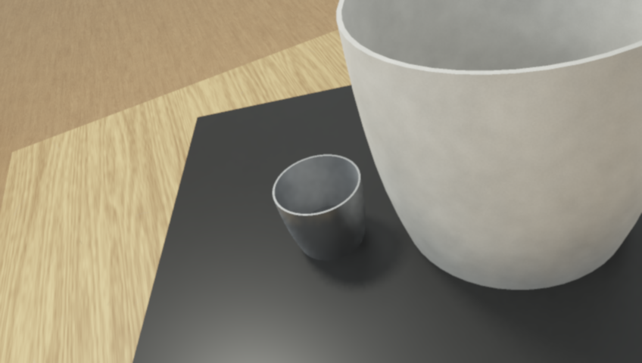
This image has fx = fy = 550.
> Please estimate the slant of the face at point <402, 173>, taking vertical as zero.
Roughly 4 degrees.
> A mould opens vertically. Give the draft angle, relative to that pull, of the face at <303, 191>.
Roughly 6 degrees.
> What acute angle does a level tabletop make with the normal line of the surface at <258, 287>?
Roughly 90 degrees.
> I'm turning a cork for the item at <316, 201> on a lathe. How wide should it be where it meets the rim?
Roughly 6.5 cm.
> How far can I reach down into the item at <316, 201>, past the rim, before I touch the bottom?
Roughly 5.0 cm.
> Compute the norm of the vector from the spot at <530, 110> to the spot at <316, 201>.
Roughly 23.4 cm.
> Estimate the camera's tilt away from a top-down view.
Roughly 51 degrees.
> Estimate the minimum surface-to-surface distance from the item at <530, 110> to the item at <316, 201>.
Roughly 1.5 cm.
